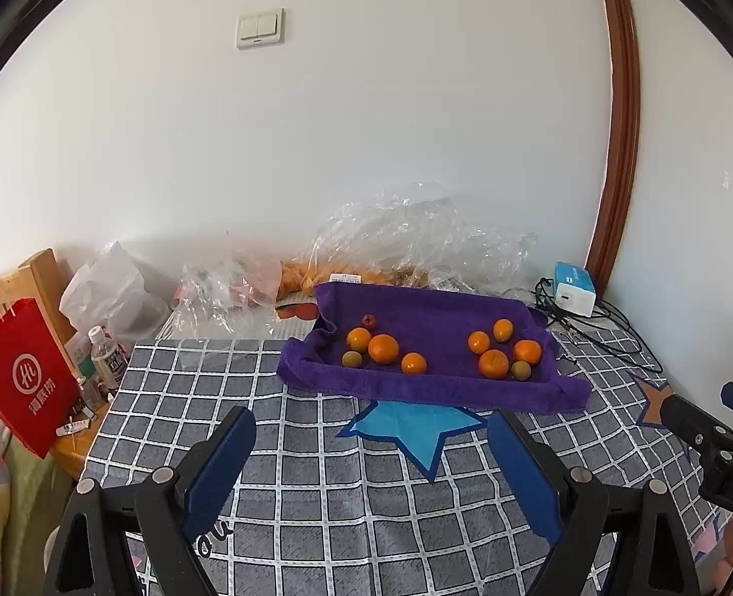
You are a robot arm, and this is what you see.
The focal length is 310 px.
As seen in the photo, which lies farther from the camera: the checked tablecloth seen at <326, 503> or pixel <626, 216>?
Pixel <626, 216>
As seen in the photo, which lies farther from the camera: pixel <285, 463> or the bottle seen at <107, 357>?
The bottle seen at <107, 357>
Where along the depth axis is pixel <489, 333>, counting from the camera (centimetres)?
46.0 centimetres
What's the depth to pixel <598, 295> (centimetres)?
64.8 centimetres
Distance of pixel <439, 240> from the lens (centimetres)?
56.9 centimetres
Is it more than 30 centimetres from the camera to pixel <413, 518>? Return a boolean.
False
